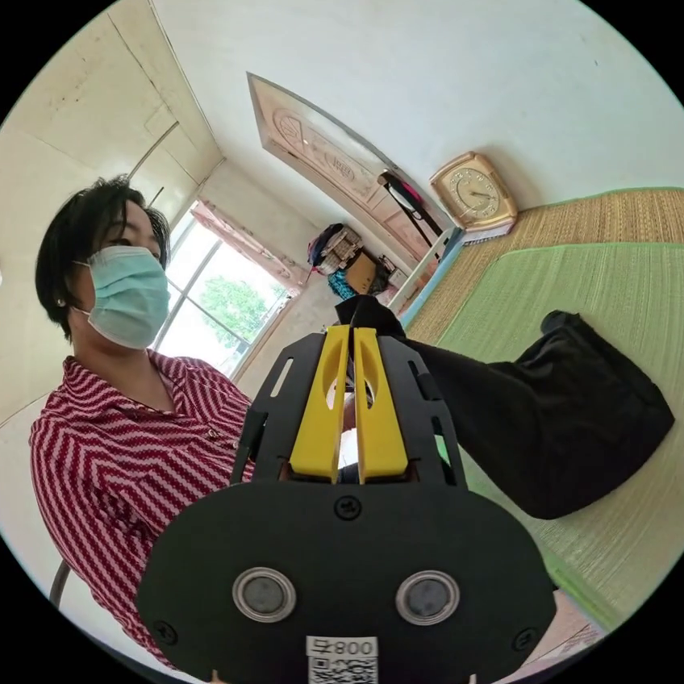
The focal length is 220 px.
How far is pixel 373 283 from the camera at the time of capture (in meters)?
2.578

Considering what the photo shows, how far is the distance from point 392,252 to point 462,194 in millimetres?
1296

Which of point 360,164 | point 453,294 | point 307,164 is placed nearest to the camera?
point 453,294

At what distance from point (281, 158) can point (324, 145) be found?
0.766 meters

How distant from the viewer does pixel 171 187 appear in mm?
2007

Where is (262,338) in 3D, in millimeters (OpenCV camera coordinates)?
(-1248, -52, 3429)

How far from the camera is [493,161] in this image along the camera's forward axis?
0.613 m

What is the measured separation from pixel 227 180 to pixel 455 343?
3.644 m

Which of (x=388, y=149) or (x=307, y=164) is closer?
(x=388, y=149)

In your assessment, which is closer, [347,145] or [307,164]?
[347,145]

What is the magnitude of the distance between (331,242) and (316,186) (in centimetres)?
59.6

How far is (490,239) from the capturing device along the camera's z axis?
0.833 m

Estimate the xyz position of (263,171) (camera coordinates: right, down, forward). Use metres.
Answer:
(-1.004, -2.109, 2.243)

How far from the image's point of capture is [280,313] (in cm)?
330.3

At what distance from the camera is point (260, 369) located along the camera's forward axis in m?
3.500

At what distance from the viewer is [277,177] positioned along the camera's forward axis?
221.9cm

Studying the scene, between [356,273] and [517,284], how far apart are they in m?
2.098

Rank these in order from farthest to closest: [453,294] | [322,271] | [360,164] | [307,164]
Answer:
[322,271] → [307,164] → [360,164] → [453,294]

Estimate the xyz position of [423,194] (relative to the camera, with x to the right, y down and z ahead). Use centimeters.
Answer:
(47.8, -87.1, 111.8)

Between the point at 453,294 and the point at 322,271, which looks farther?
the point at 322,271

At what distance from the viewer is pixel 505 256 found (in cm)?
70.5

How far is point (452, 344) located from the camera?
752 mm

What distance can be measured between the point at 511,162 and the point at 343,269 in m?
1.977
